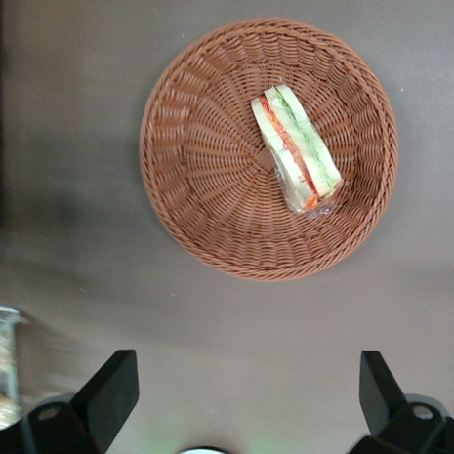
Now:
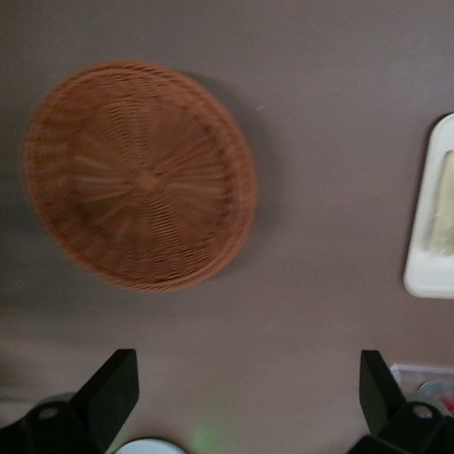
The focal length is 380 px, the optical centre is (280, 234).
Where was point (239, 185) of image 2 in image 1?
[377, 170]
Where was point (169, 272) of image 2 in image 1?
[277, 261]
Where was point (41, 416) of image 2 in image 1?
on the gripper
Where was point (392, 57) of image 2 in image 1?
out of view
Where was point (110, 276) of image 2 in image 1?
[214, 259]
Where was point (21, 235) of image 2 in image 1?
[113, 207]
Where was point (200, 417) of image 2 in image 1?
[269, 429]
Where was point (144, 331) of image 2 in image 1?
[227, 326]
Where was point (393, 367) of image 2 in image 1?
out of view
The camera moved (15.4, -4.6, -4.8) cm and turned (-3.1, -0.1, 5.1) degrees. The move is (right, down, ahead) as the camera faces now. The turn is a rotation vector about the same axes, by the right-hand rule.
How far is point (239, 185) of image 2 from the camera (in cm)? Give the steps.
Match in image 1: (377, 170)
Lens distortion: small
Without the rotation = (377, 170) rotated by (3.1, 0.1, -5.1) degrees = (372, 140)
Shift in x = 372 - 239 = 133 px
Pixels from centre = 372 - 280 = 92 px
Depth = (focal length * move right - pixels from centre * move ahead) / shift = (380 * 15.4 - 92 * (-4.8)) / 133 = (5852 - (-441.6)) / 133 = 6293.6 / 133 = 47.3 cm
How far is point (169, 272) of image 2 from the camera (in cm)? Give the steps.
Match in image 1: (277, 261)
Lens distortion: small
Without the rotation = (277, 261) rotated by (3.1, 0.1, -5.1) degrees = (279, 241)
Shift in x = 279 - 169 = 110 px
Pixels from centre = 279 - 280 = -1 px
Depth = (focal length * move right - pixels from centre * move ahead) / shift = (380 * 15.4 - (-1) * (-4.8)) / 110 = (5852 - 4.8) / 110 = 5847.2 / 110 = 53.2 cm
